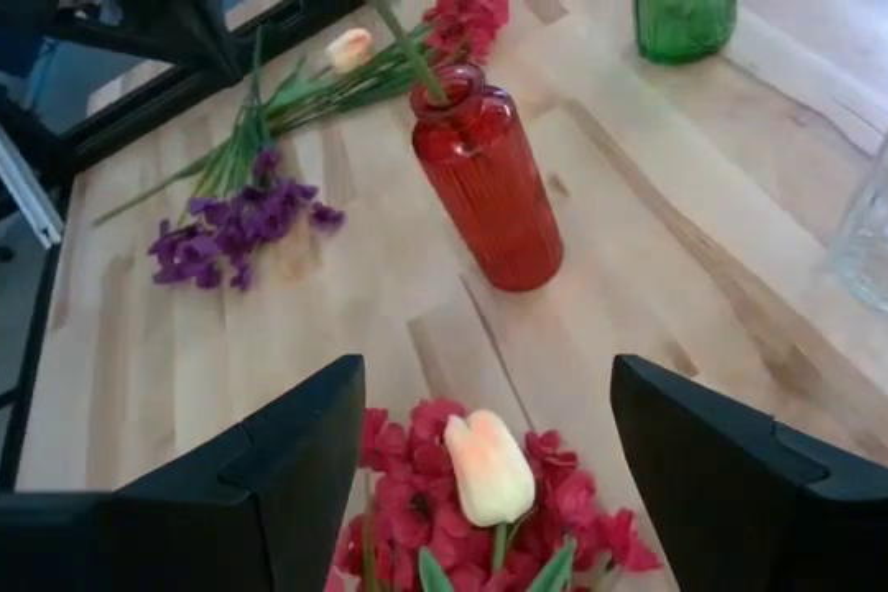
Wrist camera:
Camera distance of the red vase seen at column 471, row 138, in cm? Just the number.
23.6
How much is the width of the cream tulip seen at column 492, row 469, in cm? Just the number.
2.8
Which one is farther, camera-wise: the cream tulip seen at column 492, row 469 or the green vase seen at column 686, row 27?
green vase
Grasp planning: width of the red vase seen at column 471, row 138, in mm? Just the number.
49
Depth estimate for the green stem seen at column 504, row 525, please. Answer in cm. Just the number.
20.8
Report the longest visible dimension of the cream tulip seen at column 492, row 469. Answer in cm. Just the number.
4.3
